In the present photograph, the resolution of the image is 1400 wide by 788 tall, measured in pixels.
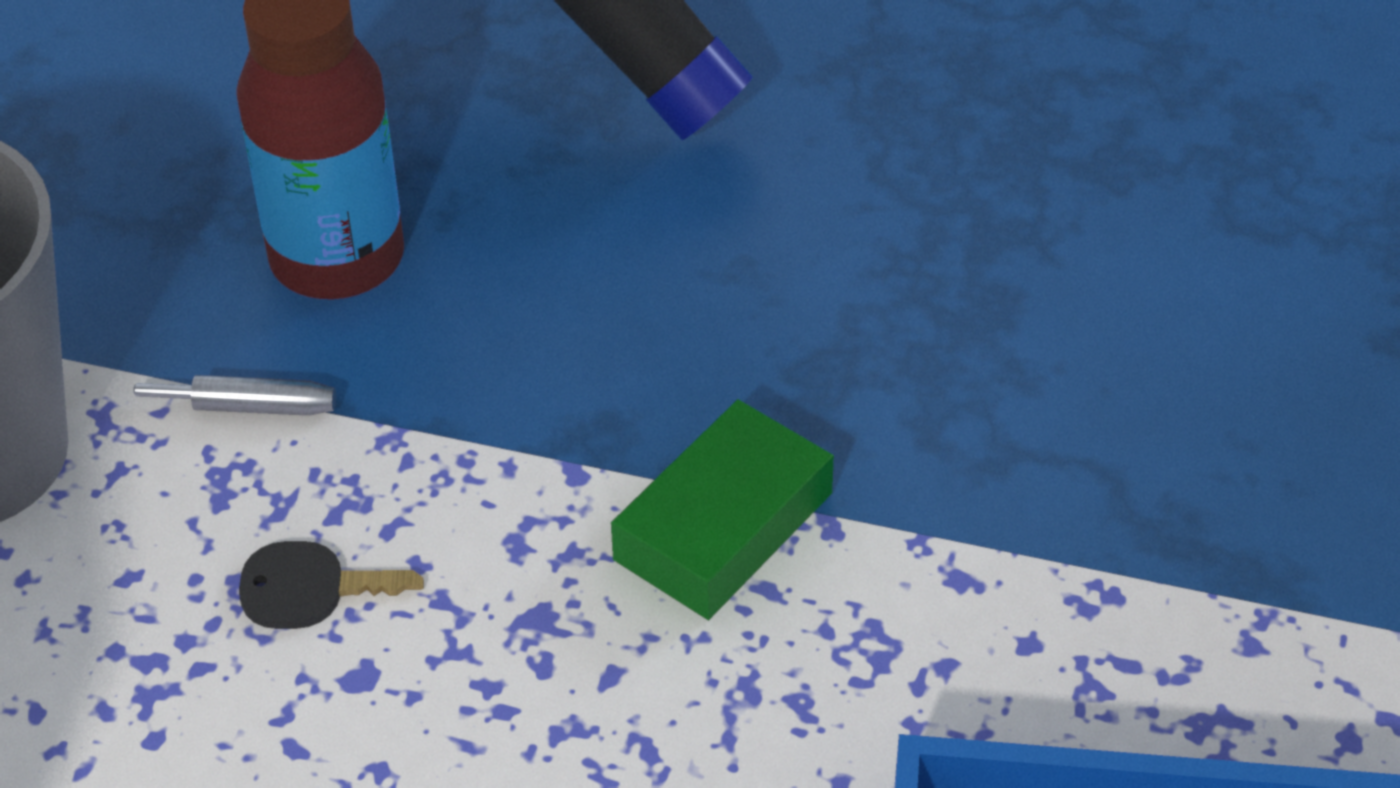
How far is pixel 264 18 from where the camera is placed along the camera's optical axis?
74.5 centimetres

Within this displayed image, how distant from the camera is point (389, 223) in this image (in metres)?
0.802

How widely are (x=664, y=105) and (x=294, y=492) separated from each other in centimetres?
17.2

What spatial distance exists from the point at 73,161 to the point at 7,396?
157 millimetres

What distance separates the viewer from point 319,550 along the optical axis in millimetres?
740

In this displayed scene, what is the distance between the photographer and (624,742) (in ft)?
2.302

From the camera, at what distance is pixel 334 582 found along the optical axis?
0.733 meters

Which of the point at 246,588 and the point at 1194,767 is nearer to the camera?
the point at 1194,767

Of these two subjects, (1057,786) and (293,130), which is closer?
(1057,786)

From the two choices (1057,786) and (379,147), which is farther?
(379,147)

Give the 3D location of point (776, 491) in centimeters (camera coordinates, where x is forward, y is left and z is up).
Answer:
(73.4, -2.1, -2.7)

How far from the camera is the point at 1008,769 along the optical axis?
65.9cm

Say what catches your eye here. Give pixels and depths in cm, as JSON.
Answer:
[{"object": "key", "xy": [308, 584], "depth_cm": 73.2}, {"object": "block", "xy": [722, 508], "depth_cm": 73.0}]

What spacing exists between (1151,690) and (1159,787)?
2.22 inches

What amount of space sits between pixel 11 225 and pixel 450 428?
13.6cm

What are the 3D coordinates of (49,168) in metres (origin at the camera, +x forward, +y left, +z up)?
(0.848, 0.207, 0.072)

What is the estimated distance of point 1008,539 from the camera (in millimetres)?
746

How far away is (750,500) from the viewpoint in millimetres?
732
